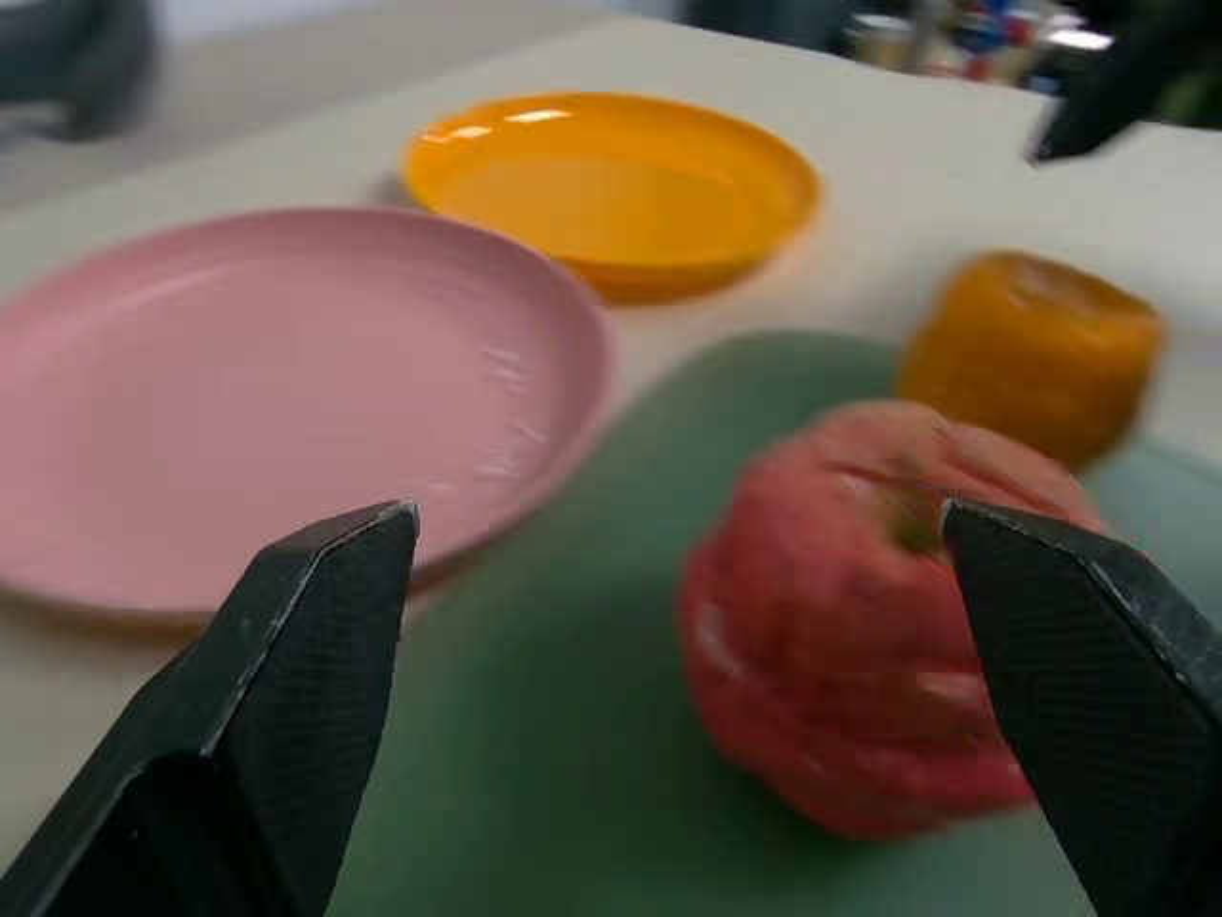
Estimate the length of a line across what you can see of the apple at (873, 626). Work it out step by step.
Physical size ≈ 7.9 cm
Endpoints: (821, 826), (931, 412)
Size in pixels = √((931 - 821)² + (826 - 412)²) = 428 px
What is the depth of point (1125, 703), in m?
0.066
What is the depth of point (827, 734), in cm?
12.0
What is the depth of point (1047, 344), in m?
0.194
